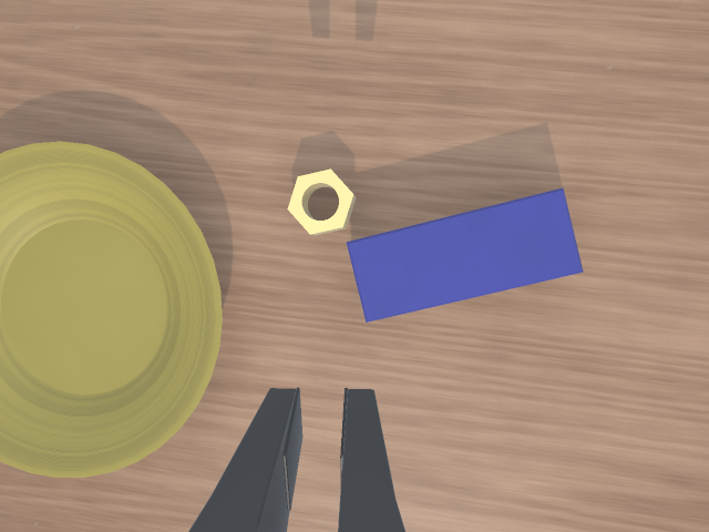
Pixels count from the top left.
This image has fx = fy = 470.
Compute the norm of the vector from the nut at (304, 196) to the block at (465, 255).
About 7.4 cm.

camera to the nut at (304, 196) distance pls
About 20.5 cm.

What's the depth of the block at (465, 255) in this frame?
About 18.8 cm.

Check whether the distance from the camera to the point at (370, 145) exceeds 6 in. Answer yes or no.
Yes.

